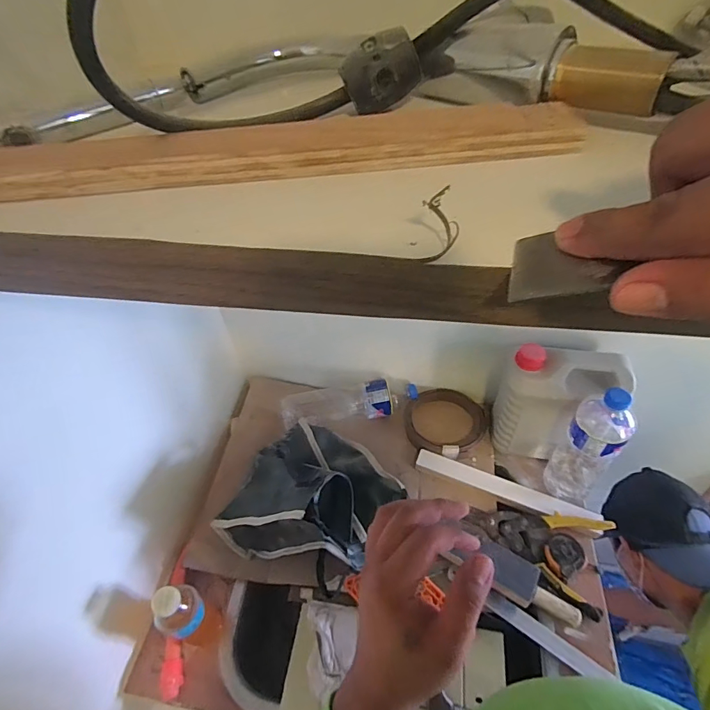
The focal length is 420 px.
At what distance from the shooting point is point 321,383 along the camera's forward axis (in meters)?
0.958

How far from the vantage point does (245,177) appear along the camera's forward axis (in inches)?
10.37

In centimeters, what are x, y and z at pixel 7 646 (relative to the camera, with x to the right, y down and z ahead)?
(-36.3, 30.4, 44.1)

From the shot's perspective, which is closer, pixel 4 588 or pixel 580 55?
pixel 580 55

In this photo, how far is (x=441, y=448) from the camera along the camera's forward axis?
79.0 cm

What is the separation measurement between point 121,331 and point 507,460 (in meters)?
0.708

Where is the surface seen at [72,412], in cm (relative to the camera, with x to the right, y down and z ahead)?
(-35.9, 7.3, 53.6)

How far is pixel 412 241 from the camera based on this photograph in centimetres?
21.0

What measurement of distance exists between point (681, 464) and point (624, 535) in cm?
34.0

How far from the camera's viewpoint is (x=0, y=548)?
429 mm

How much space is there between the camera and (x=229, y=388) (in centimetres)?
88.2

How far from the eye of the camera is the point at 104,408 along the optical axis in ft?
1.936

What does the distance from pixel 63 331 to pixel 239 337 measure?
1.232ft

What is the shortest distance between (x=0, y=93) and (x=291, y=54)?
0.751ft

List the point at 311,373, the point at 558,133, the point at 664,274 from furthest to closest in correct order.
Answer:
the point at 311,373 → the point at 558,133 → the point at 664,274

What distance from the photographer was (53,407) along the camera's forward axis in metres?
0.507

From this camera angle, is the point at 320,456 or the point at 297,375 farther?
the point at 297,375

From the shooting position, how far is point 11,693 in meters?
0.446

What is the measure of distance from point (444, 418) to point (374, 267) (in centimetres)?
72.2

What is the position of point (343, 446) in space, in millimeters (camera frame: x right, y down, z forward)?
(-21, 165, 764)

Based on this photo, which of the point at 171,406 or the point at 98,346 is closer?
the point at 98,346

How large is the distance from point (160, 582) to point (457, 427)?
0.605 meters

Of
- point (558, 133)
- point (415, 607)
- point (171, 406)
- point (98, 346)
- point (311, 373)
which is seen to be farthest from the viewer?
point (311, 373)
